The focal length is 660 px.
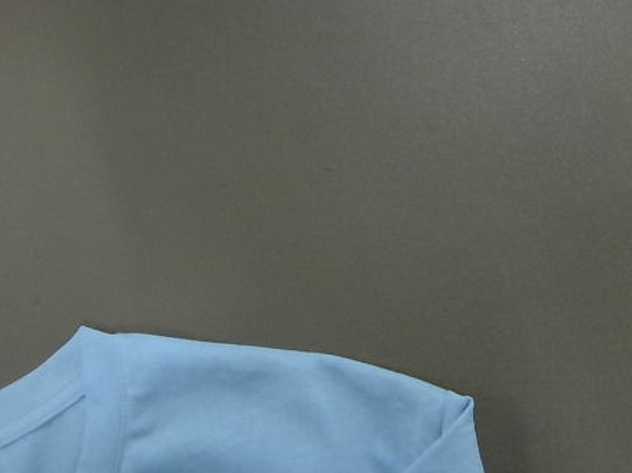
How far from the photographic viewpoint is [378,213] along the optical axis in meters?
0.276

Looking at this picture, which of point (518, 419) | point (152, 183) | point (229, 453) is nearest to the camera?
point (518, 419)

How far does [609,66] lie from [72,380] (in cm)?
26.6

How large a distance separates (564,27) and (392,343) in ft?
0.484

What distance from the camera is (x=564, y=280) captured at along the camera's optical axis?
0.253 meters

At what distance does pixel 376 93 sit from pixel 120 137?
122mm

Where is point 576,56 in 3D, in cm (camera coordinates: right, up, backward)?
(10.6, 7.3, -26.1)

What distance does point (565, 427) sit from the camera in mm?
247

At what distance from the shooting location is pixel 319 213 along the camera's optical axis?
0.283 m

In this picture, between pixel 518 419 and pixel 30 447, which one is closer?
pixel 518 419

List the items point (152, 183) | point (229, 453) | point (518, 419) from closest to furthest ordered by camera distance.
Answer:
point (518, 419), point (229, 453), point (152, 183)

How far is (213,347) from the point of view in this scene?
0.285 metres

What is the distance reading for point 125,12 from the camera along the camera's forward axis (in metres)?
0.322

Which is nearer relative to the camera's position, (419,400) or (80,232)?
(419,400)

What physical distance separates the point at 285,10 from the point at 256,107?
0.154 ft

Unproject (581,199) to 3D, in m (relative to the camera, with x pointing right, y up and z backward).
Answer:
(0.105, 0.015, -0.255)

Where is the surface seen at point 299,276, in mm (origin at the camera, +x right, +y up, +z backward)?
(-7, -17, -282)

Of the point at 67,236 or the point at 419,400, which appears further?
the point at 67,236

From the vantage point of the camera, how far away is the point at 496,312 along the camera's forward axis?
0.849 ft

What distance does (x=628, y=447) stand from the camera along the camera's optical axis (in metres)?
0.240

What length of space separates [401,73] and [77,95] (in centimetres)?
15.7

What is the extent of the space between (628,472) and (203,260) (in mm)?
189

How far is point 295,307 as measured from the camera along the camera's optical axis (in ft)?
0.921
